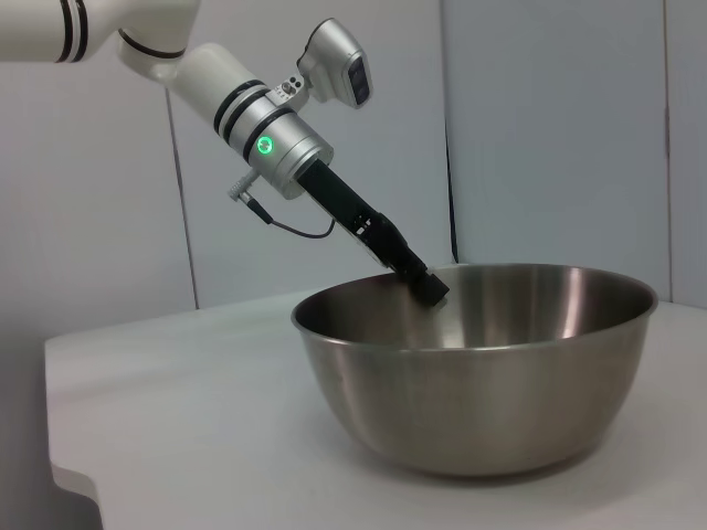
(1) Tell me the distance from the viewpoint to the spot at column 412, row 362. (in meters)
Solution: around 0.34 meters
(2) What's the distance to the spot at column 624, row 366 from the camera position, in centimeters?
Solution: around 36 centimeters
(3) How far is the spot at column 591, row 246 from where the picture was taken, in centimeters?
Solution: around 81 centimeters
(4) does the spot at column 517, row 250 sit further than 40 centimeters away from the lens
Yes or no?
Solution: yes
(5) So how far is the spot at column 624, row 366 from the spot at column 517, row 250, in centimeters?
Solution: around 58 centimeters
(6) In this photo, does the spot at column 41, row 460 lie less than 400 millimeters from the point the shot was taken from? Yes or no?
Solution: no
